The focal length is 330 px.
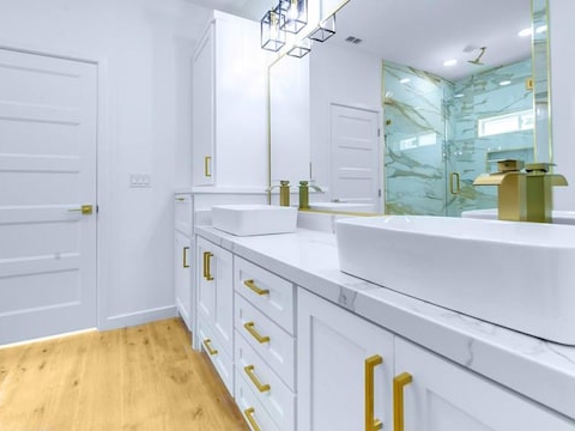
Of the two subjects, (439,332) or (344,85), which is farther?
(344,85)

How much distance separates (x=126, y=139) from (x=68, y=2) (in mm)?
945

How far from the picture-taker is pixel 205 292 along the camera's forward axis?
5.70 feet

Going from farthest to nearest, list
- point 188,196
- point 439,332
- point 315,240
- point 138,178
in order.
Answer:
1. point 138,178
2. point 188,196
3. point 315,240
4. point 439,332

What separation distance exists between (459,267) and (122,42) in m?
2.73

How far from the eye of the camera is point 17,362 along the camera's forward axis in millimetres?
1929

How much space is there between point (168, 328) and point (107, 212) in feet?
3.07

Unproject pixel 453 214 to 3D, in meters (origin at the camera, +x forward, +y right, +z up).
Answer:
(1.03, 0.52, 0.00)

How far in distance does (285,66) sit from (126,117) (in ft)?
4.01

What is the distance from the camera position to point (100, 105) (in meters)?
2.31

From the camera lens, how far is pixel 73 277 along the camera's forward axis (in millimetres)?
2285

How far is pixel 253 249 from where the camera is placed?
112 cm

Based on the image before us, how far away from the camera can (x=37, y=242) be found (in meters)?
2.18

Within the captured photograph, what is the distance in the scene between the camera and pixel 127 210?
2.43 m

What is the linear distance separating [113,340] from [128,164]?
1220mm

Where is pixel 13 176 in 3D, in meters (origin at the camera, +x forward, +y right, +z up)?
(2.11, -1.73, 0.25)

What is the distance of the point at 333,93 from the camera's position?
1.59m

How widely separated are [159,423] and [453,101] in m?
1.67

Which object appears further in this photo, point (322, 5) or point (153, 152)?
point (153, 152)

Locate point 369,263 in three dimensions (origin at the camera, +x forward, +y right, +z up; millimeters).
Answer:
(696, 173, -102)

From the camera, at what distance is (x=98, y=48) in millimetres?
2328

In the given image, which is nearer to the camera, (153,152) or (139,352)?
(139,352)

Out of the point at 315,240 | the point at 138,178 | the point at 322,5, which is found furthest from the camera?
the point at 138,178
